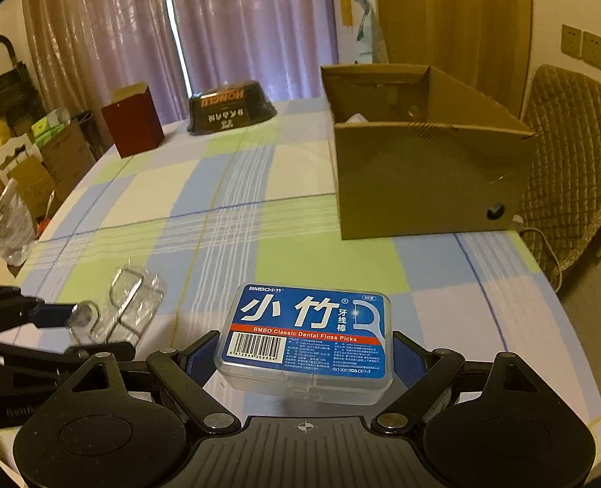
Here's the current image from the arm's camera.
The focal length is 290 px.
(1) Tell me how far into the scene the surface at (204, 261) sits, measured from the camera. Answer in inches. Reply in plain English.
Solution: I'd estimate 12.4 inches.
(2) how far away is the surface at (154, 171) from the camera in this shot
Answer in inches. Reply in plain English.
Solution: 20.4 inches from the camera.
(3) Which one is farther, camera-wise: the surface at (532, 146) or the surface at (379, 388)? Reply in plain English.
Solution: That's the surface at (532, 146).
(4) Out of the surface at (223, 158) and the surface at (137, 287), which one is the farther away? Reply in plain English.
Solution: The surface at (223, 158) lies farther out.
